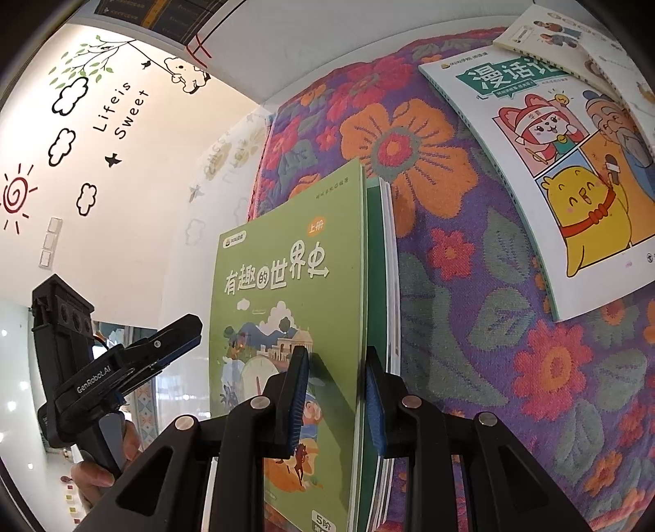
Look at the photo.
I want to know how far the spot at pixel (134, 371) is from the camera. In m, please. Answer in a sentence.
The distance from the camera to the spot at pixel (134, 371) is 0.122m.
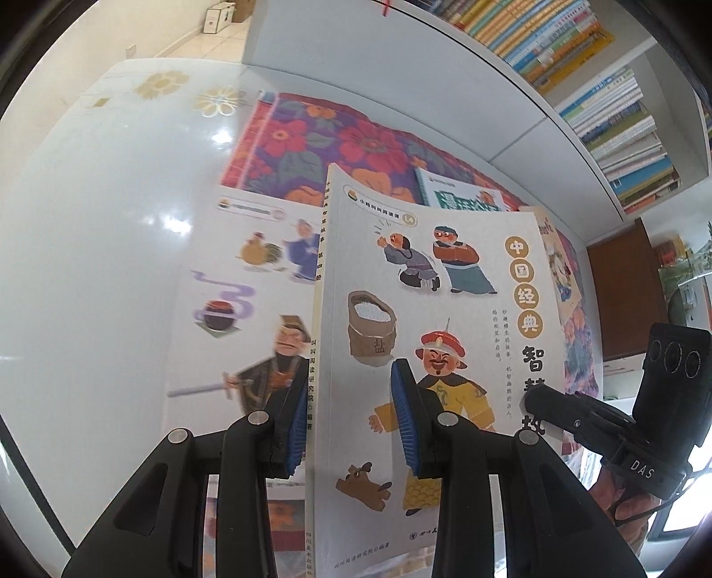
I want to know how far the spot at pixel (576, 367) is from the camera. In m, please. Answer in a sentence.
The distance from the camera to the spot at pixel (576, 367) is 0.398m.
